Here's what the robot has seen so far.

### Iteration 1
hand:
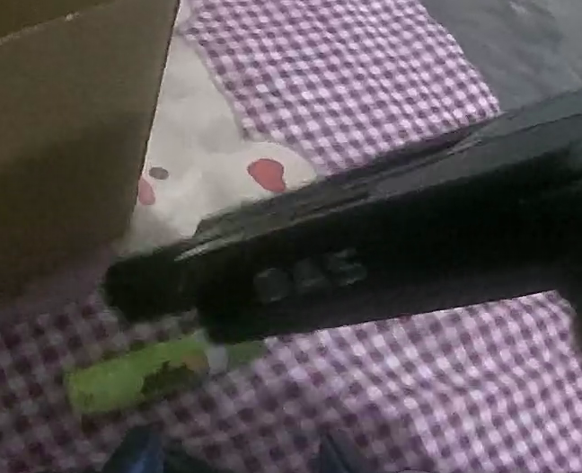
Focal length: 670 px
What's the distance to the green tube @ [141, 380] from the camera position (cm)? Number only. 17.1
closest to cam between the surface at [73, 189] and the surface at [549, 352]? surface at [73, 189]
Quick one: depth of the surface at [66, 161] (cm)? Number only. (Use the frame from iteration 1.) 15.9

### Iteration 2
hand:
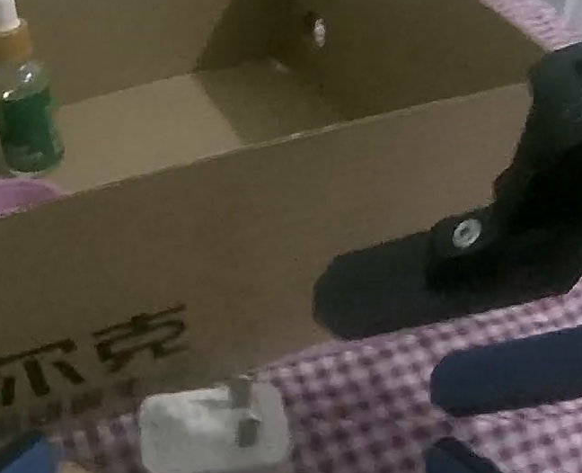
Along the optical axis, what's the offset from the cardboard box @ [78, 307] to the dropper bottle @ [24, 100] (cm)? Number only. 10.5
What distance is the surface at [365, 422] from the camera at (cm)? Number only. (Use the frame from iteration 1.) 19.0

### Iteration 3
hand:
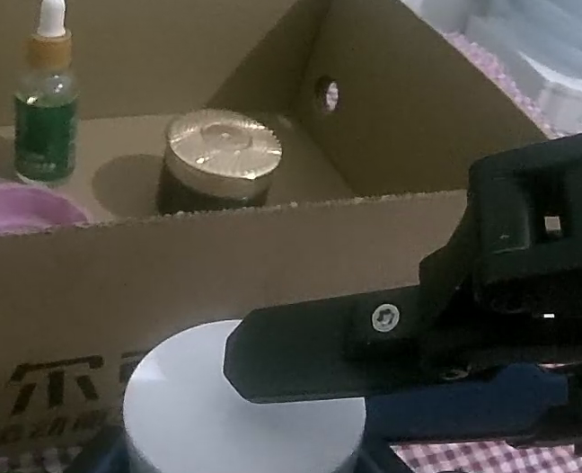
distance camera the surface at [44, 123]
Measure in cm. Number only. 28.4
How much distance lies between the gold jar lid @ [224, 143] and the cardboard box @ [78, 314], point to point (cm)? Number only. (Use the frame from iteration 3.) 15.2
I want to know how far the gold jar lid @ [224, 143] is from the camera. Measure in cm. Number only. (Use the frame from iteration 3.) 30.2
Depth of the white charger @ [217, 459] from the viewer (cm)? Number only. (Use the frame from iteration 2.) 16.8
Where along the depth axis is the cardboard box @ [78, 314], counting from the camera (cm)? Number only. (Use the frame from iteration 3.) 16.6
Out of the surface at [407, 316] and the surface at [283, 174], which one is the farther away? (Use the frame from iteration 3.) surface at [283, 174]
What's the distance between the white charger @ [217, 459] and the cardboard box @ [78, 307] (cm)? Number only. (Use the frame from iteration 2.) 5.6
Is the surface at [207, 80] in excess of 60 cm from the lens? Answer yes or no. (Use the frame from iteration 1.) no
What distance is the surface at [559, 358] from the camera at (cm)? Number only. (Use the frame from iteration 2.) 14.8
